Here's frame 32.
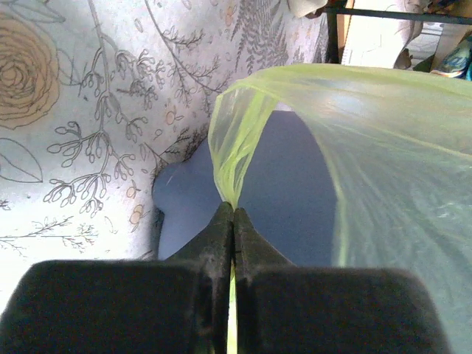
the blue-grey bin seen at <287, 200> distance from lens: 0.157 meters
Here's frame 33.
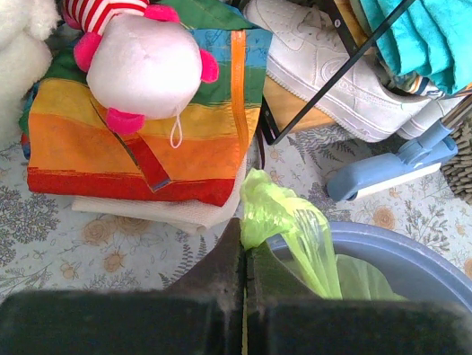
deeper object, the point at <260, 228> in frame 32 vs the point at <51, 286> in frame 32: The point at <260, 228> in frame 32
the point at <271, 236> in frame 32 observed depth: 0.152 meters
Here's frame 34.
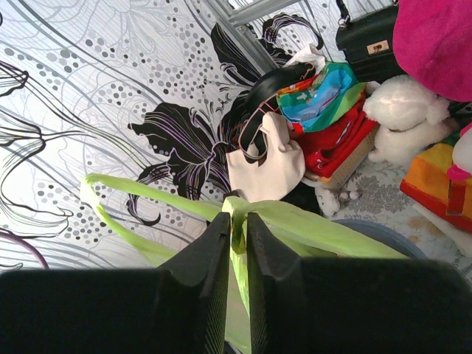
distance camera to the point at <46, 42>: 0.609 meters
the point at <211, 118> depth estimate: 0.875 meters
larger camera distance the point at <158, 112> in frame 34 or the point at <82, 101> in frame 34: The point at <158, 112> in frame 34
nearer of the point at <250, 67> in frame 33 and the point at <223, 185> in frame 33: The point at <223, 185> in frame 33
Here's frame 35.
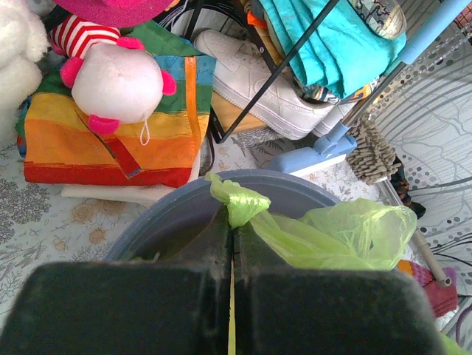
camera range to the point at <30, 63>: 0.352 meters
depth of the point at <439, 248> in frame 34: 0.540 meters
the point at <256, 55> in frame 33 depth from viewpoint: 0.466 meters
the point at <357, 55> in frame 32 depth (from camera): 0.508 meters
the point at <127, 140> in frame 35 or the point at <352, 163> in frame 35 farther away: The point at <352, 163> in frame 35
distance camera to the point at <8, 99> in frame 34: 0.594 meters
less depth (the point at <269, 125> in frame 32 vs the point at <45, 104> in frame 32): The point at <45, 104> in frame 32
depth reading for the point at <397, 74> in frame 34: 0.572 meters
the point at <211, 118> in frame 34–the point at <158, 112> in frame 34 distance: 0.164 meters
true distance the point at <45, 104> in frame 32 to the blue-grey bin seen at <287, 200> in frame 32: 0.121 meters
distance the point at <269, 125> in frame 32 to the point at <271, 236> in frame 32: 0.070 meters
